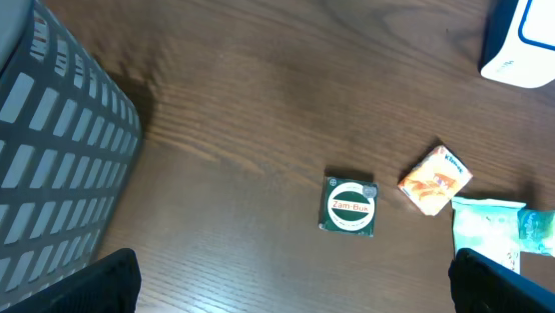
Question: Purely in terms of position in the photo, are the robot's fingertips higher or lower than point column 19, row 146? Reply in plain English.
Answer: In the photo, the robot's fingertips appear lower than point column 19, row 146.

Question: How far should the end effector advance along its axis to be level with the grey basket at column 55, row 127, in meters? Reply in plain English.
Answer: Counting only the direction the gripper points, the grey basket at column 55, row 127 is ahead of the jaw tips by 0.126 meters.

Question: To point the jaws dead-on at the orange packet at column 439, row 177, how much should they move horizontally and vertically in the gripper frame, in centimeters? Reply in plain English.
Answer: To center the orange packet at column 439, row 177 on the tool axis, the gripper moves 17.9 centimeters to the right and 12.6 centimeters down.

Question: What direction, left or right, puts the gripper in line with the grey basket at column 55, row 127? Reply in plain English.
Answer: In the photo, the grey basket at column 55, row 127 is found to the left of the gripper.

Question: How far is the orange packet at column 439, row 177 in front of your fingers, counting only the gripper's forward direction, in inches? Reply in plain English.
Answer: The fingertips would come level with the orange packet at column 439, row 177 after a forward move of 10.5 inches.

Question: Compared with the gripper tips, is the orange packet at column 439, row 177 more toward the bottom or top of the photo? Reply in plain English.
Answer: The orange packet at column 439, row 177 is nearer the top of the photo than the gripper tips.

